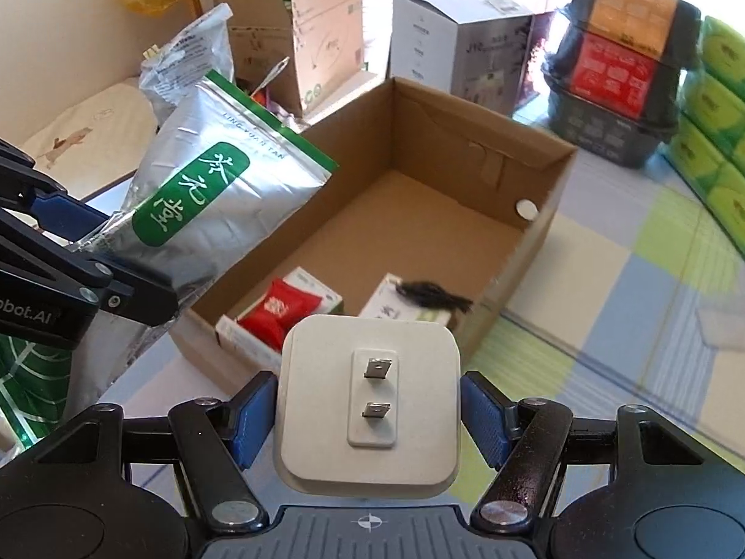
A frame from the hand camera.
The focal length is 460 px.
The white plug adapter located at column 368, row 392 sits 4.9 inches from the camera.
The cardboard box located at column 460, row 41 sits 18.6 inches from the camera.
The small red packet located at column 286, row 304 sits 14.3 inches from the camera.
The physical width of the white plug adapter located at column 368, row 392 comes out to 2.0 inches.
